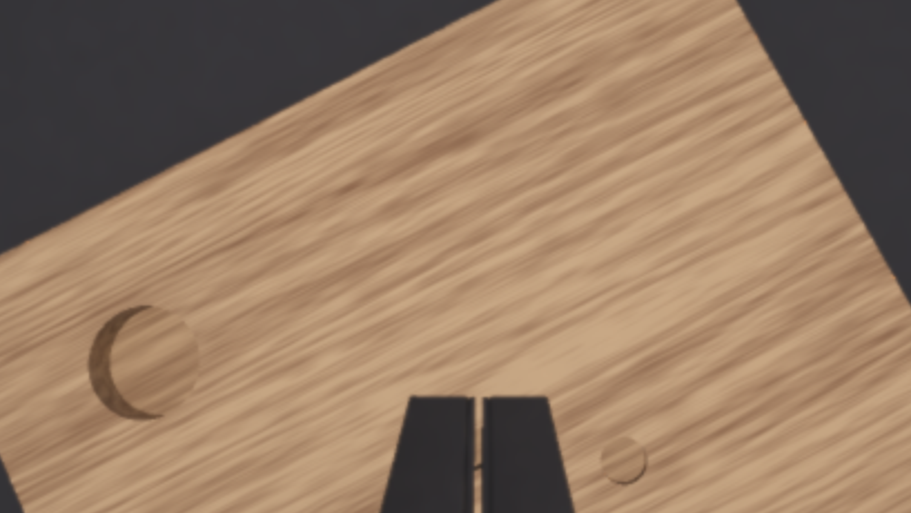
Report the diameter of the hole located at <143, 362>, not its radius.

0.9 inches

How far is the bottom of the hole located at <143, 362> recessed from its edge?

0.4 inches

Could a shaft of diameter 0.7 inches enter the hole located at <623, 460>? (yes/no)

no

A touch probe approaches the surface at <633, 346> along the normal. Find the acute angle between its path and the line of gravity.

0 deg

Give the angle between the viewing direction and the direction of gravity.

5 deg

